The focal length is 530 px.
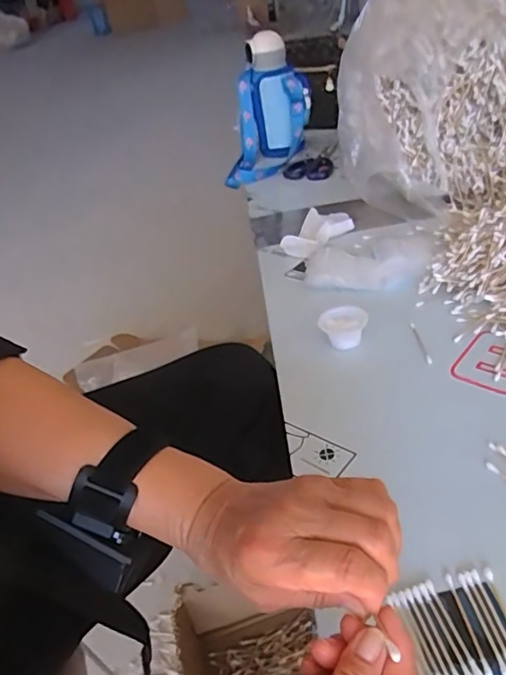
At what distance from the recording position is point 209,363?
564 millimetres

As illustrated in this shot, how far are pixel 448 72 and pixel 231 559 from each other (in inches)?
29.45

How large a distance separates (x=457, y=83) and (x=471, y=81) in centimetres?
1.9

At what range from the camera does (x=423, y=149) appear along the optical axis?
0.768m

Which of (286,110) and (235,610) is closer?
(235,610)

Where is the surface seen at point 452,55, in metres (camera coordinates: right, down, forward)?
(0.289, -0.386, 0.766)

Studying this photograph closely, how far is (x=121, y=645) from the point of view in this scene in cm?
79.0

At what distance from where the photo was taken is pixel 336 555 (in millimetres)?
236

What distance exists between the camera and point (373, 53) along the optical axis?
2.635 ft

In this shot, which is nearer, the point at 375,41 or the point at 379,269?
the point at 379,269

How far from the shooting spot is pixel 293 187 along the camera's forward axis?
1.021 metres

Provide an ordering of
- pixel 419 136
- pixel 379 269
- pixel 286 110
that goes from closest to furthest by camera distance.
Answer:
pixel 379 269, pixel 419 136, pixel 286 110

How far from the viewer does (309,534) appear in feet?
0.810

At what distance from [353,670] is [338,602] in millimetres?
35

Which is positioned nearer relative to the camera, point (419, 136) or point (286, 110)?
point (419, 136)

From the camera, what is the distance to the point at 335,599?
259 millimetres

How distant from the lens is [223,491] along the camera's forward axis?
30.2 cm

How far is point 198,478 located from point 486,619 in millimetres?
216

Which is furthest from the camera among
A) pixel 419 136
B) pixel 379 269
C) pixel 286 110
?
pixel 286 110

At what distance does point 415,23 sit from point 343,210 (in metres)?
0.263

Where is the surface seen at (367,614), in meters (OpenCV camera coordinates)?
(0.061, 0.145, 0.254)

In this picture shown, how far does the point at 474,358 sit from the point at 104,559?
0.402 m

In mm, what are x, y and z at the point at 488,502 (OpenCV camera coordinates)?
(193, 135, 394)
